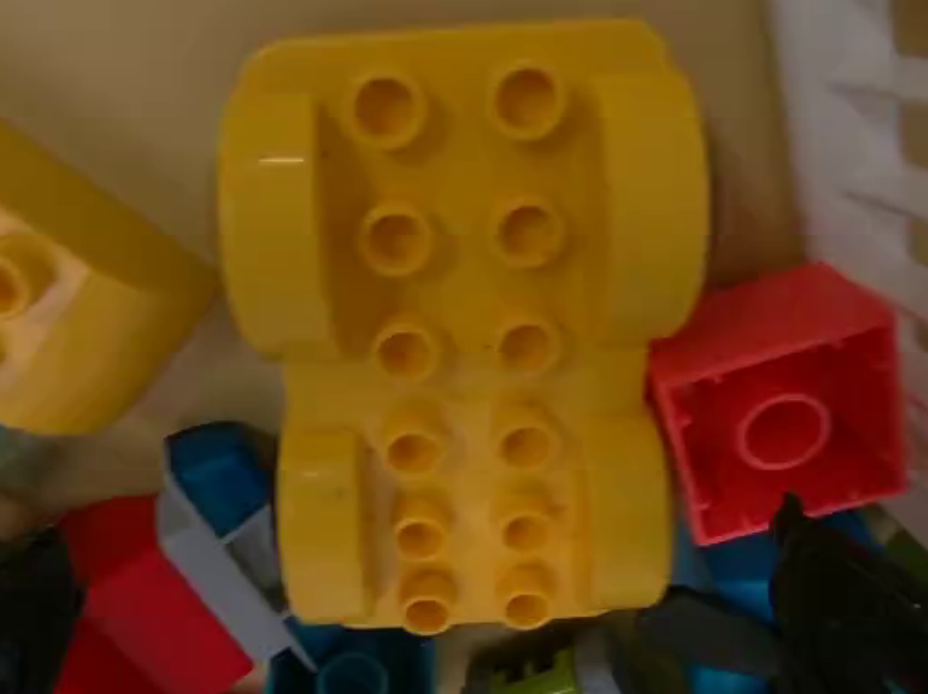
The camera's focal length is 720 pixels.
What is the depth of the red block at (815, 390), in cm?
9.7
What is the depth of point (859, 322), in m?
0.098
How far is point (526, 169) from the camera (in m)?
0.088
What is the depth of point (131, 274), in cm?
10.0
